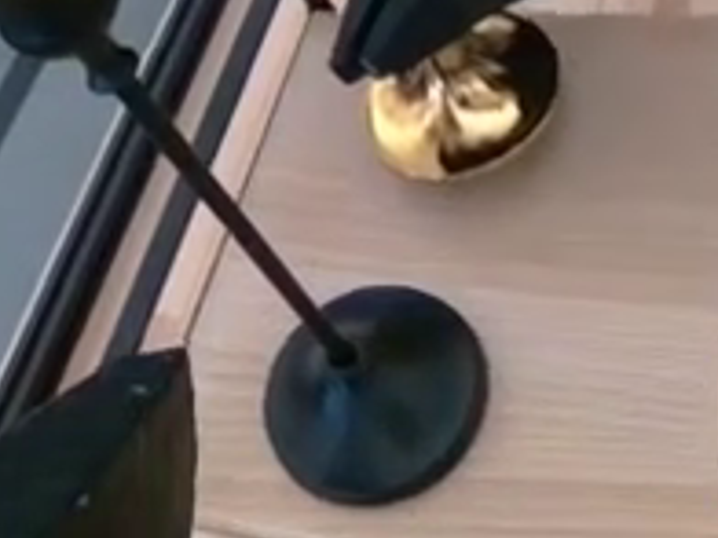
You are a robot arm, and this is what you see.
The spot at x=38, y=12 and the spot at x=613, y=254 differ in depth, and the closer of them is the spot at x=38, y=12.
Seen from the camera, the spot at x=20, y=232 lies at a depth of 183.2 centimetres.
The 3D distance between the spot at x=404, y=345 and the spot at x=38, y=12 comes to 18.0 centimetres.
